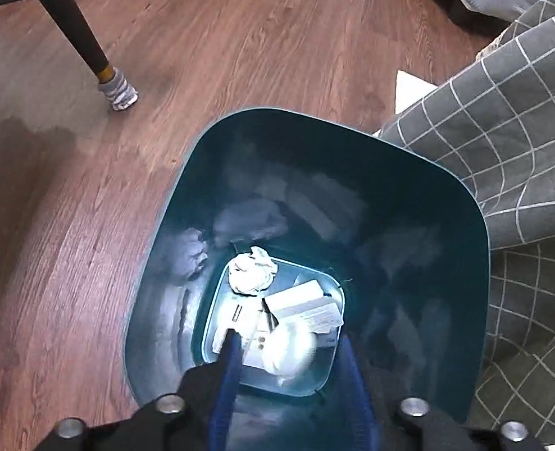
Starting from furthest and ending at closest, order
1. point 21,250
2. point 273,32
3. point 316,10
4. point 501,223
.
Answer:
point 316,10 > point 273,32 > point 21,250 > point 501,223

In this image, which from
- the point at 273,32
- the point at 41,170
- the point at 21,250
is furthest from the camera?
the point at 273,32

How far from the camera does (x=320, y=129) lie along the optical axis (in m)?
0.241

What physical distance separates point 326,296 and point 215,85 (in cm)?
42.7

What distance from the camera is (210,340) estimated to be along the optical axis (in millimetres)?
428

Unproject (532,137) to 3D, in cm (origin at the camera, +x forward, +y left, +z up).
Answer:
(22.7, -21.4, 8.0)

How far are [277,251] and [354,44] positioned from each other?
0.534 metres

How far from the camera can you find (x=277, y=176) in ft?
0.987

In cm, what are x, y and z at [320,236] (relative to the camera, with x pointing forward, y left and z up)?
(40.6, -5.1, -1.2)

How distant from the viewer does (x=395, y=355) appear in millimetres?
307

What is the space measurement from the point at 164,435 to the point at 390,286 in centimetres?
33.8

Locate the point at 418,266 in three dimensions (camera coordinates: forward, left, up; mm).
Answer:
(310, -135, -38)

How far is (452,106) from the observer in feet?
0.904

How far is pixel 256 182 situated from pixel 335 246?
0.158 metres

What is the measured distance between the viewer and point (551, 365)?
184 mm

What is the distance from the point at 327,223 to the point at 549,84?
0.871ft

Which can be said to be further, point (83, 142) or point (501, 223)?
point (83, 142)

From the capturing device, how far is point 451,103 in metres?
0.275

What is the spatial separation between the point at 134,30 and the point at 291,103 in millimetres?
406

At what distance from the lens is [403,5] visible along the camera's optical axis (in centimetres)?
81.2

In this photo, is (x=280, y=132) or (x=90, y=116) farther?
(x=90, y=116)

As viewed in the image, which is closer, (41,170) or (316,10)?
(41,170)

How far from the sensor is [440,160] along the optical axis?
1.073 ft
